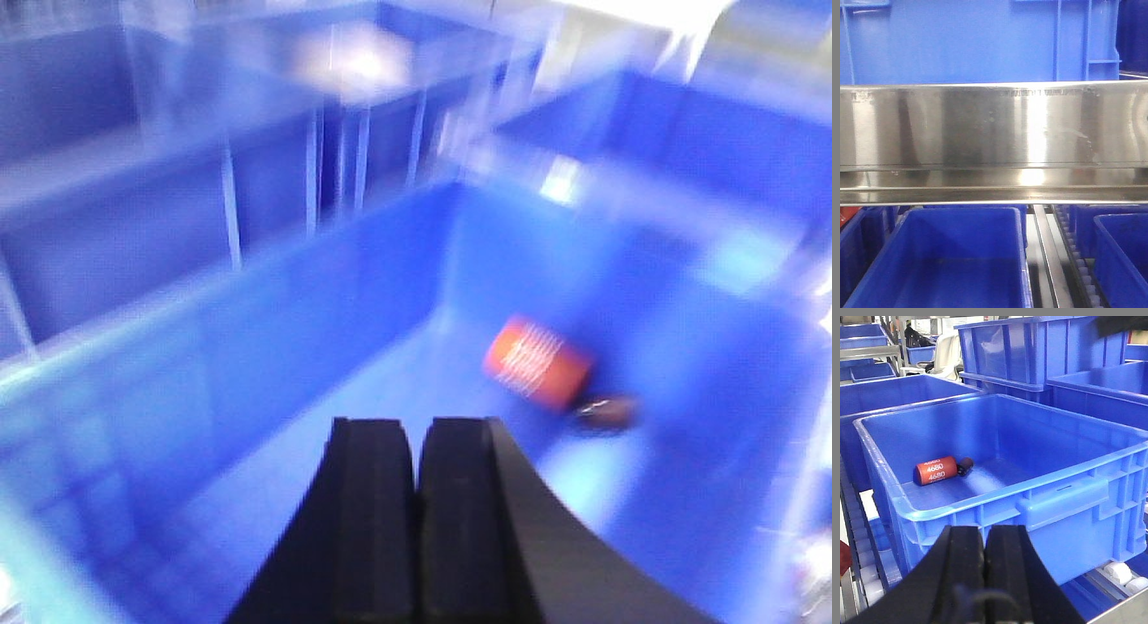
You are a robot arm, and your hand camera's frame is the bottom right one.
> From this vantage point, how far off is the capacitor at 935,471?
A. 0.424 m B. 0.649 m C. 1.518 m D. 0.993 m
B
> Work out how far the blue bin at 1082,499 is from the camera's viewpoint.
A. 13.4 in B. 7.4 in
A
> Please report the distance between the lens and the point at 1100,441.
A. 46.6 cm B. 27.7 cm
A
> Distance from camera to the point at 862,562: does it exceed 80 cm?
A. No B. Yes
A
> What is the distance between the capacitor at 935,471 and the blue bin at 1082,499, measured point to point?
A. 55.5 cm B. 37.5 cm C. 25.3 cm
B
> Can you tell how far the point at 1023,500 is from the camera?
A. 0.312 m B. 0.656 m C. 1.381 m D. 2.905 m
A
